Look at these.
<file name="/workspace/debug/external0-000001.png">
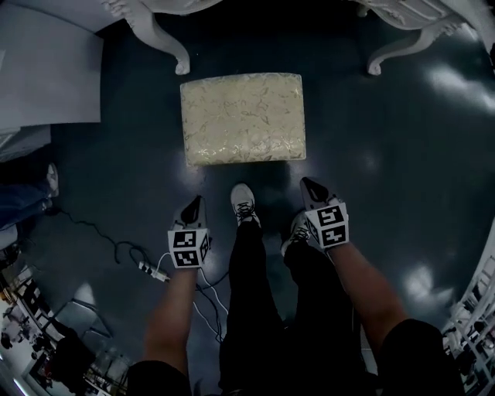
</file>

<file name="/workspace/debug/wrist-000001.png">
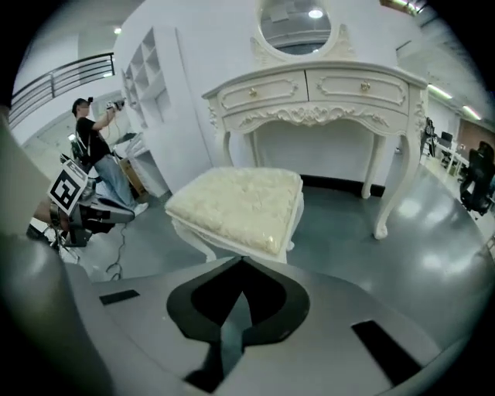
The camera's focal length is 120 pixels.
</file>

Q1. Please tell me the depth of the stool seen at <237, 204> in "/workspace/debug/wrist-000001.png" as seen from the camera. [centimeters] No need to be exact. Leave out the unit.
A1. 24

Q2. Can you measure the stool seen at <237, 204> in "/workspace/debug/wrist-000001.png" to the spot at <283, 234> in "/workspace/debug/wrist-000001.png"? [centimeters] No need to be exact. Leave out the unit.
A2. 11

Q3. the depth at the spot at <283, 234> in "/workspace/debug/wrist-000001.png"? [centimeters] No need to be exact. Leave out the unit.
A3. 18

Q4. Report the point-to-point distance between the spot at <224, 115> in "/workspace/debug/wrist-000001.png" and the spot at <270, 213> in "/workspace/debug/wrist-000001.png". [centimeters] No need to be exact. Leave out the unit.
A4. 52

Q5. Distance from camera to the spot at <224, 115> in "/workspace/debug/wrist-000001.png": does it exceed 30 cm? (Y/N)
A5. Y.

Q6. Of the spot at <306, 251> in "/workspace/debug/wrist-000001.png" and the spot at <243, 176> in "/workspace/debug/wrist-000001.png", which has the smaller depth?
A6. spot at <243, 176> in "/workspace/debug/wrist-000001.png"

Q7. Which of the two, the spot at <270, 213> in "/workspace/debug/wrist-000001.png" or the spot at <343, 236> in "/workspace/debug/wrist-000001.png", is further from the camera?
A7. spot at <343, 236> in "/workspace/debug/wrist-000001.png"

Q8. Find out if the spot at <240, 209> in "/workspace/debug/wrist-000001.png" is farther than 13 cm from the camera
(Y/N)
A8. Y.

